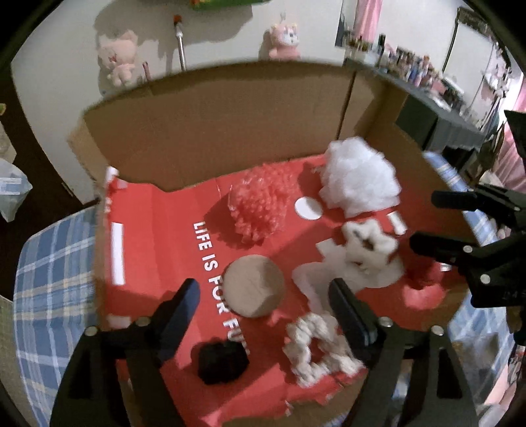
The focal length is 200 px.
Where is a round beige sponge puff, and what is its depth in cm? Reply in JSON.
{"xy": [252, 280], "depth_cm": 17.1}
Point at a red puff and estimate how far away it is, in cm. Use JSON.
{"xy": [260, 199], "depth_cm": 16.3}
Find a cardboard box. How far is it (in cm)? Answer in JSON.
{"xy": [185, 129], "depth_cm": 16.8}
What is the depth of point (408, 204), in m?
0.225
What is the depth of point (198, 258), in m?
0.188
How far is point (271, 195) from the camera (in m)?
0.167
